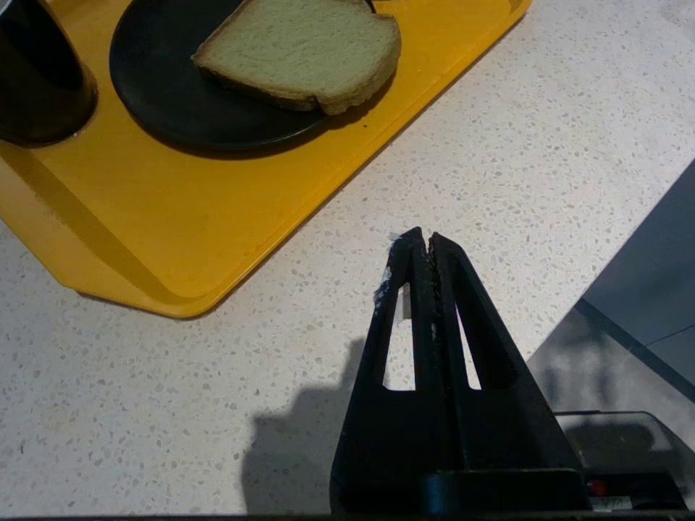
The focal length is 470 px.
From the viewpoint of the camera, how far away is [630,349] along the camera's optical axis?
102.5 centimetres

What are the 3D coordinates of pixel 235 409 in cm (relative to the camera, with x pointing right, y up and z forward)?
(-6.5, -8.8, 28.1)

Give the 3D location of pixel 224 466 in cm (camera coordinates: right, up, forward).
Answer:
(-6.9, -11.6, 26.9)

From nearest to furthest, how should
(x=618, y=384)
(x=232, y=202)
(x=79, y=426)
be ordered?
1. (x=79, y=426)
2. (x=232, y=202)
3. (x=618, y=384)

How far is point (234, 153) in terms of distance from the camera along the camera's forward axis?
34.9 centimetres

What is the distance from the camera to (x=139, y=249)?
32.8 cm

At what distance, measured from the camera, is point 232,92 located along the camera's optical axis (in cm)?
35.6

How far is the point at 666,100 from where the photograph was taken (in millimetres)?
344

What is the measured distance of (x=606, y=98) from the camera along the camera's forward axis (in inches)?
13.75

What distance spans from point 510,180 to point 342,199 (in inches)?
4.74

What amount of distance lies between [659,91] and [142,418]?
0.432m

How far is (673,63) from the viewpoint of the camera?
358mm

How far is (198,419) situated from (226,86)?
0.764 feet

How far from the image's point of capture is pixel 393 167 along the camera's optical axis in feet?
1.110

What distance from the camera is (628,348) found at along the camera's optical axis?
3.396 ft

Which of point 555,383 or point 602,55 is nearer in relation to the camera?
point 602,55

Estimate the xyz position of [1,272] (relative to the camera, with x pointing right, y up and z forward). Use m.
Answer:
(-0.230, -0.008, 0.329)

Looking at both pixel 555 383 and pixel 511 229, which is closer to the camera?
pixel 511 229

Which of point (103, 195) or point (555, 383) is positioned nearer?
point (103, 195)

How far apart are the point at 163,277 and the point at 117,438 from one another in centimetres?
10.1

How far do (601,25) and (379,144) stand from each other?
22.6cm

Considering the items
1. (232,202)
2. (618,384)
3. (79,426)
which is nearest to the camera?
(79,426)

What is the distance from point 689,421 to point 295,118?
3.621 feet
